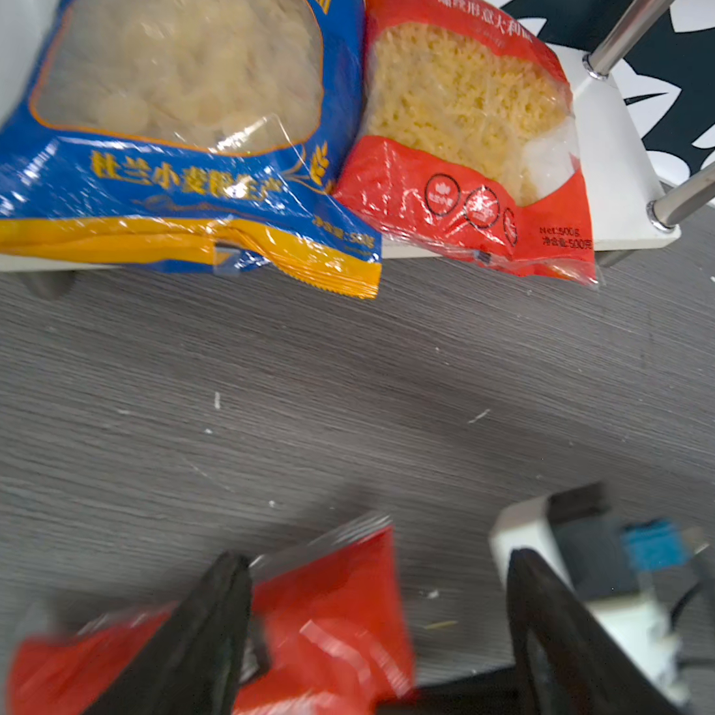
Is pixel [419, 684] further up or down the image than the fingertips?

Pixel [419, 684] is further down in the image.

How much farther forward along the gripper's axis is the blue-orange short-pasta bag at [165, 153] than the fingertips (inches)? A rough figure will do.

Looks like 5 inches.

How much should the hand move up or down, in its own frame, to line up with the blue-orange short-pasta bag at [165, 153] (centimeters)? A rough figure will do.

For the arm to point straight at the blue-orange short-pasta bag at [165, 153], its up/down shift in the gripper's frame is 7 centimeters up.

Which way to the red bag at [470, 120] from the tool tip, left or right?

Pretty sure it's right.

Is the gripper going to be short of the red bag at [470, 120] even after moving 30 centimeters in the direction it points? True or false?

False.

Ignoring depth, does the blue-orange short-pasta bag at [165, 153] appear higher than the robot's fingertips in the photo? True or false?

True.

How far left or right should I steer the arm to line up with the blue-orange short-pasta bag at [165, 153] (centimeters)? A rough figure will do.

9 centimeters left to line up with the blue-orange short-pasta bag at [165, 153].

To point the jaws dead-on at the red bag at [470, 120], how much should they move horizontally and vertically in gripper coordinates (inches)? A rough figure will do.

The sideways and vertical offset from the gripper's axis to the red bag at [470, 120] is 2 inches right and 3 inches up.

